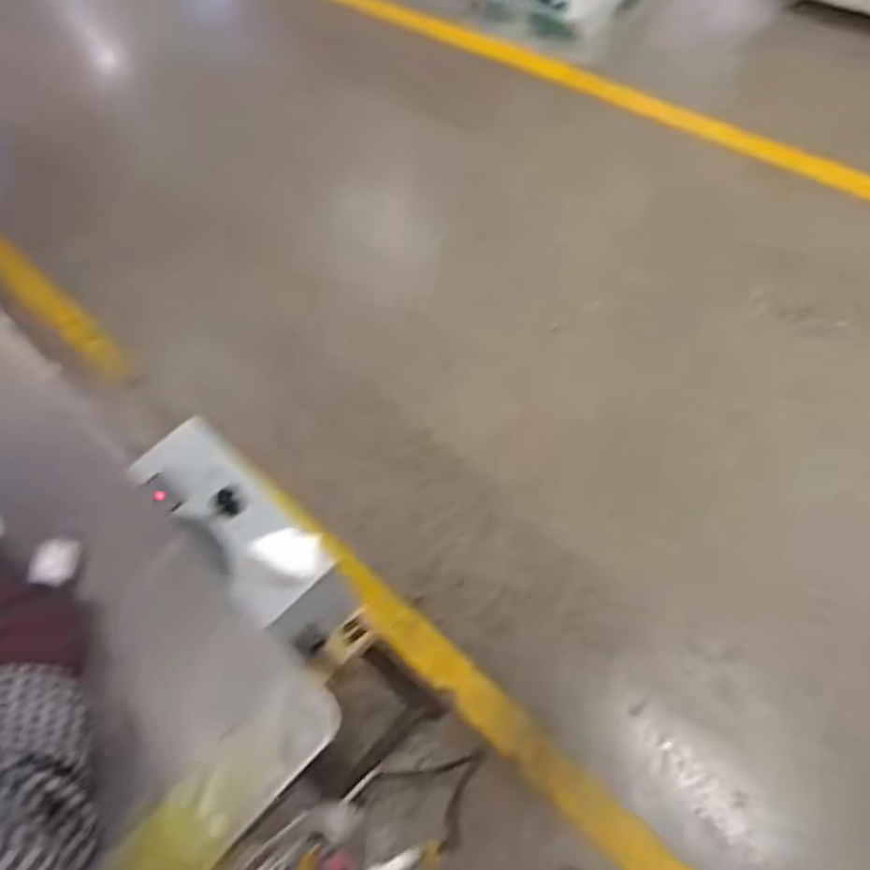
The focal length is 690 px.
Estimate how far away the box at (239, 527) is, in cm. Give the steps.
Endpoints: (164, 437), (353, 656)
Real size ≈ 35.7 cm
Size in the image = √((353 - 164)² + (656 - 437)²) = 289 px
Depth = focal length × real size / size in the image = 690 × 35.7 / 289 = 85.2 cm
